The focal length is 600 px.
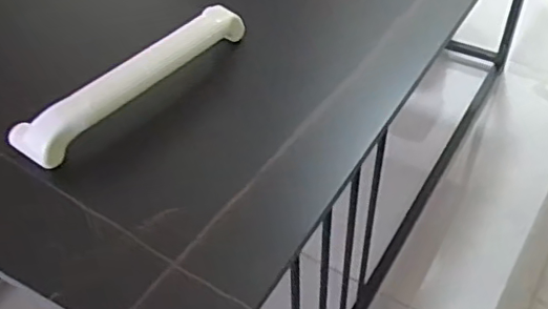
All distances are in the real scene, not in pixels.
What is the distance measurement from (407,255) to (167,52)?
1.883 ft

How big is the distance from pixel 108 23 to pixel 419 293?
2.162ft

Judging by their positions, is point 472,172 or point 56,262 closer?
point 56,262

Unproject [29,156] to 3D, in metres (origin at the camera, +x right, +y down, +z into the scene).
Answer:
(-0.235, 0.002, 0.591)

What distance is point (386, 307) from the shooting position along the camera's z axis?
0.948m

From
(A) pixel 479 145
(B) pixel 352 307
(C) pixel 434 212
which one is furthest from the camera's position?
(A) pixel 479 145

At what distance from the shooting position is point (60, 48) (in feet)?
2.988

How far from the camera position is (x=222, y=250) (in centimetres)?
55.7

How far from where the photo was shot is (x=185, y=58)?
0.688 metres

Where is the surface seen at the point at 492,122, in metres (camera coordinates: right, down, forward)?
(0.473, -0.069, 1.293)

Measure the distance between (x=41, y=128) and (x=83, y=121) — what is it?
0.134 ft

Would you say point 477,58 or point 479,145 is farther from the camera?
point 477,58

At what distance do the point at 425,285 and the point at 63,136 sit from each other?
2.100 ft

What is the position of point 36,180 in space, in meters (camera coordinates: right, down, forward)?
(-0.230, 0.025, 0.595)

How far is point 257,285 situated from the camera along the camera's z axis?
583mm

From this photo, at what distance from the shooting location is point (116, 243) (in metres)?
0.590

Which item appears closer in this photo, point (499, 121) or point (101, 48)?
point (101, 48)

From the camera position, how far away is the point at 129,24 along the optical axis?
974mm

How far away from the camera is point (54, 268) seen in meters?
0.535

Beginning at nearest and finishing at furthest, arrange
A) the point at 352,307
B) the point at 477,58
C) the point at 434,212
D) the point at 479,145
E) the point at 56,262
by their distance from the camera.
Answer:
1. the point at 56,262
2. the point at 352,307
3. the point at 434,212
4. the point at 479,145
5. the point at 477,58

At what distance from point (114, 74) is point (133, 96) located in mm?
33

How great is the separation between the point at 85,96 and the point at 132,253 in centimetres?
16.1

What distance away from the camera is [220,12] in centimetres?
71.9
